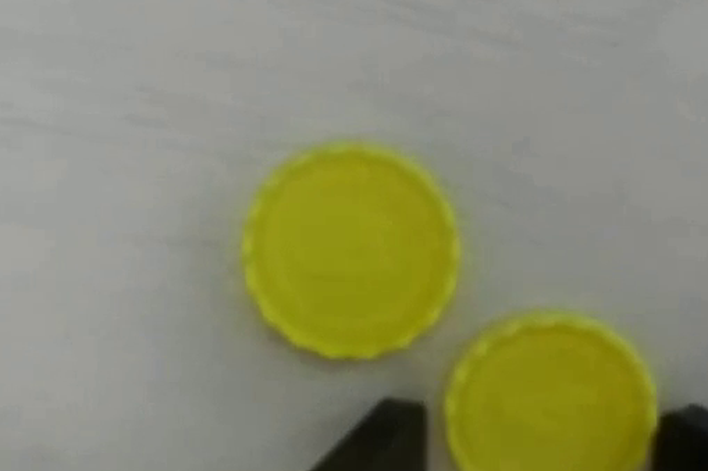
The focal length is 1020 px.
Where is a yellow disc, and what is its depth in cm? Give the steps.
Position in the image: (552, 416)
Edge pixels: (443, 414), (657, 414)
Size in the image = 657 − 443 = 214 px
True size ≈ 3.2 cm
Depth = focal length × true size ÷ size in the image = 1020 × 3.2 ÷ 214 = 15.3 cm
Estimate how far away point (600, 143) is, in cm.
14.3
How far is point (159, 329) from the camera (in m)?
0.155
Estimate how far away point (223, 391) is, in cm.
15.7
